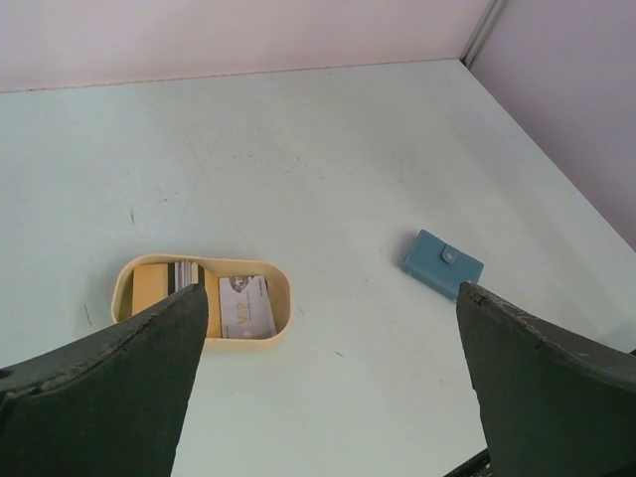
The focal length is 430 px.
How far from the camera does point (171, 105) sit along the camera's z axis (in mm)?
687

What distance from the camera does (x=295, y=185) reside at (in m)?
0.65

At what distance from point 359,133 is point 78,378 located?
2.354 ft

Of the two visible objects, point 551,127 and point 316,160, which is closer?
point 316,160

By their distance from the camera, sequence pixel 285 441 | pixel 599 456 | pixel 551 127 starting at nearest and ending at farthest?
pixel 599 456 → pixel 285 441 → pixel 551 127

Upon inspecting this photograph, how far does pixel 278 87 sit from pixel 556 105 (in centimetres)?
58.1

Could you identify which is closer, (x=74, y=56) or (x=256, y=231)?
(x=256, y=231)

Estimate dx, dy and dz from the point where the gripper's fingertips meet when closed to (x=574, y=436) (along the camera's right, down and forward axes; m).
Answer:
(0.041, 0.017, -0.075)

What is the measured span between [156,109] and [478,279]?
551 millimetres

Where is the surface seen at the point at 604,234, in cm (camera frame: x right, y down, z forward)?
(52.5, -0.8, 75.3)

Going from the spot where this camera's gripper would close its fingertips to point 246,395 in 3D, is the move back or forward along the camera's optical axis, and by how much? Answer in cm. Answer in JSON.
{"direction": "forward", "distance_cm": 31.8}

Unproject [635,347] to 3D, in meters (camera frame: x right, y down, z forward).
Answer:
(0.482, 0.165, 0.620)

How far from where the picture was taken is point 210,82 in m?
0.74

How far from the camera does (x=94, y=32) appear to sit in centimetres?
62.3

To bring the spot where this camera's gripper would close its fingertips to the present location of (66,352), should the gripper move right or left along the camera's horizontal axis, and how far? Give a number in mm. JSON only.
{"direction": "left", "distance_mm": 57}

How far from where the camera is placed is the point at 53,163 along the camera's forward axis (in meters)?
0.58

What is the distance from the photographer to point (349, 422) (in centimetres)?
47.3

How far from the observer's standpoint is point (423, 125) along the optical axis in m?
0.81

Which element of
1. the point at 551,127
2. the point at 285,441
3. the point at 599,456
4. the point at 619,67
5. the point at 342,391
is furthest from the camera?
the point at 551,127

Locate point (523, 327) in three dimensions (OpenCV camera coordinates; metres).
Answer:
(0.048, 0.021, 0.097)

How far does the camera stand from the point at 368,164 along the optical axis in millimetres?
713

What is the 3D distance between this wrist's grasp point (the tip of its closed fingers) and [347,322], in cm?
40.3

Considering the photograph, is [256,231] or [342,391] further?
[256,231]

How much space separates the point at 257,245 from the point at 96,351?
49.0 centimetres

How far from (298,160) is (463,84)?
477mm

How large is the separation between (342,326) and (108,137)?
42.7cm

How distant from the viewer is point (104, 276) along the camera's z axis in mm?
507
